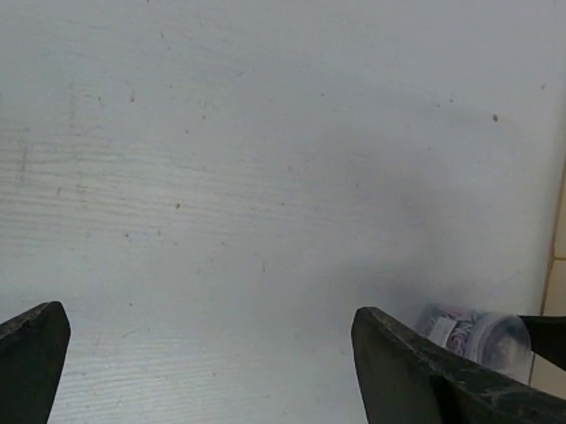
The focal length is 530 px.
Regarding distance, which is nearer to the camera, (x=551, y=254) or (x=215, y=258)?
(x=215, y=258)

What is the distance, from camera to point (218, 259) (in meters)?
0.309

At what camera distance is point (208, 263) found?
306 mm

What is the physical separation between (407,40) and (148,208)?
0.765 feet

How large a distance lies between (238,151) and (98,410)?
0.168 metres

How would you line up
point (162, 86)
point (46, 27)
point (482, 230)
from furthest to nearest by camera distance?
point (482, 230) > point (162, 86) > point (46, 27)

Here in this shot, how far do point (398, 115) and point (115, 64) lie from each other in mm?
208

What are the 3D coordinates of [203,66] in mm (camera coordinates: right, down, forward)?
(-46, -83, 305)

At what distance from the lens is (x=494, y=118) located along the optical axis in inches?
18.07

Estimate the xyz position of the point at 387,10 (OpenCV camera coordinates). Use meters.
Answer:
(0.072, -0.141, 0.389)

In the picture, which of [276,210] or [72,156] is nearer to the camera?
[72,156]

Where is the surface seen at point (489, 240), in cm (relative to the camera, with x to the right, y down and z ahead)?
(17.1, 2.5, 45.7)

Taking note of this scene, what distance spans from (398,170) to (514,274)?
6.59 inches

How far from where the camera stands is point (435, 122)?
418 mm

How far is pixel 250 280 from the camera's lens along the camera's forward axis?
322 mm

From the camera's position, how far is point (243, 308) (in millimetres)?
319

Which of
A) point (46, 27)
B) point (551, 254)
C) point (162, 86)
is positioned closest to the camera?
point (46, 27)

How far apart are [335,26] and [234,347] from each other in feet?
0.720

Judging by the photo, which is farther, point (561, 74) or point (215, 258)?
point (561, 74)

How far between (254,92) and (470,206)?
0.709 feet

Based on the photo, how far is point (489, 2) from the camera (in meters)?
0.454

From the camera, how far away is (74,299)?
260 mm

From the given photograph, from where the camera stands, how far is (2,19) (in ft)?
0.799
